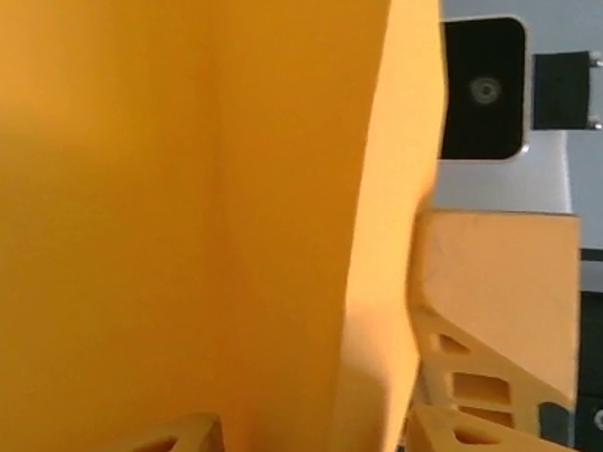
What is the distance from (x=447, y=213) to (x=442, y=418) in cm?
3.2

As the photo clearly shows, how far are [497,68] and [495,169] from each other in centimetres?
2.9

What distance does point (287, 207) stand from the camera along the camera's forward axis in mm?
82

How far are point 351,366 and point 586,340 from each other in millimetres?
98

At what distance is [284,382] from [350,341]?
13 mm

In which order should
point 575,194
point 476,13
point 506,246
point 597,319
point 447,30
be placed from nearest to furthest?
point 506,246 < point 597,319 < point 447,30 < point 575,194 < point 476,13

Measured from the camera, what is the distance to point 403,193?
0.286ft

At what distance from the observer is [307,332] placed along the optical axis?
8.2 cm

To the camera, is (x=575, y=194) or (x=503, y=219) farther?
(x=575, y=194)

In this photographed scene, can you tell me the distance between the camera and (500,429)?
0.08 meters

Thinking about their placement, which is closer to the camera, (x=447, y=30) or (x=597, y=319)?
(x=597, y=319)

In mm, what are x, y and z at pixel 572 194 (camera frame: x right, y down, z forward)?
(294, -34, 666)

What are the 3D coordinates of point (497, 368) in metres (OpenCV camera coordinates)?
(0.031, 0.023, 0.099)

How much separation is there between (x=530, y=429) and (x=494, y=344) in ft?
0.07

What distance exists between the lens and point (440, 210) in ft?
0.33

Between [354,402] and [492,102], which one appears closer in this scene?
[354,402]

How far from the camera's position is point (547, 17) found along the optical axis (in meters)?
0.68

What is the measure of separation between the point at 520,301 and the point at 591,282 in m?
0.08

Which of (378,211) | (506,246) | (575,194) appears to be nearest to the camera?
(378,211)

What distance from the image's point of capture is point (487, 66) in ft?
0.58

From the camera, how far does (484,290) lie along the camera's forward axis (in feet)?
0.32

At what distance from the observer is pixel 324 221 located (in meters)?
0.08

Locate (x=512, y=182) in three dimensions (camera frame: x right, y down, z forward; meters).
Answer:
(0.062, -0.013, 0.179)
